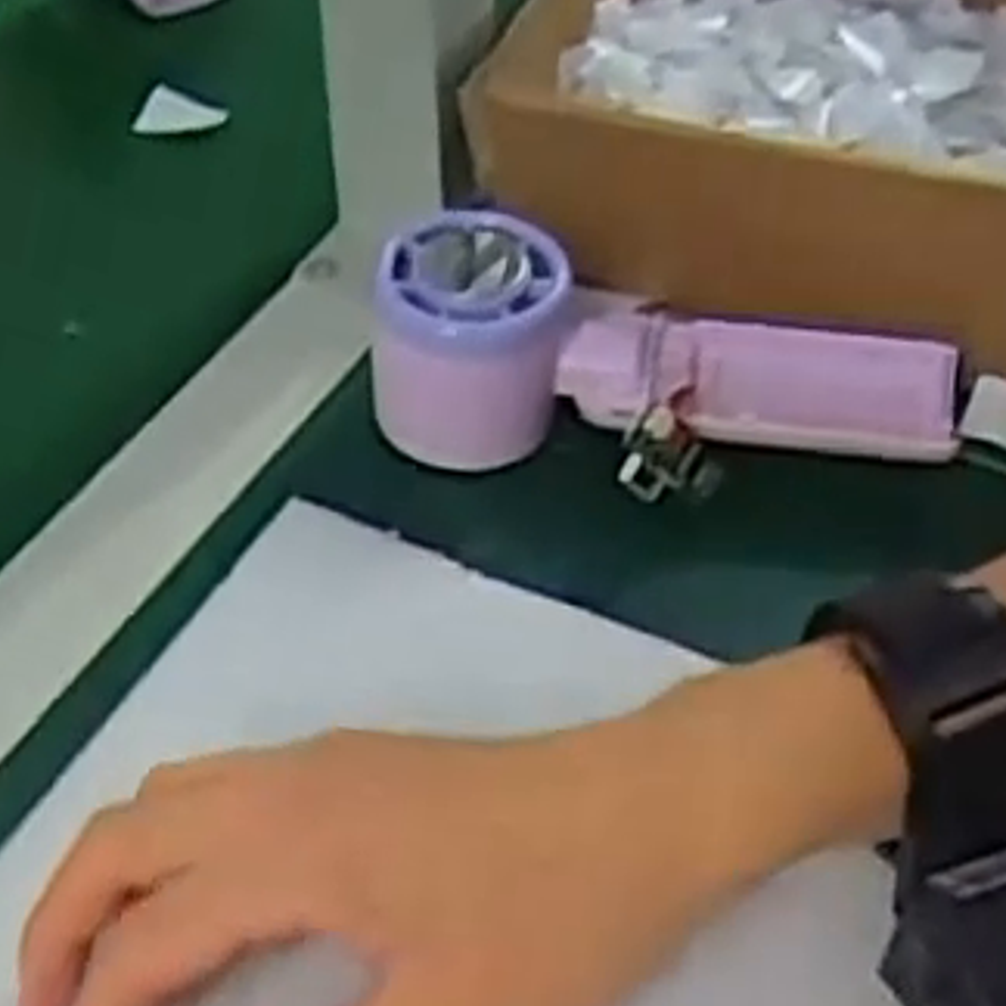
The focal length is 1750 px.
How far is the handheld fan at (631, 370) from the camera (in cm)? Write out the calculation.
Edges: (371, 351), (957, 351)
Actual span ≈ 16.3 cm
Span in pixels = 957 − 371 = 586 px
Depth = focal length × actual span ÷ span in pixels = 1750 × 16.3 ÷ 586 = 48.7 cm
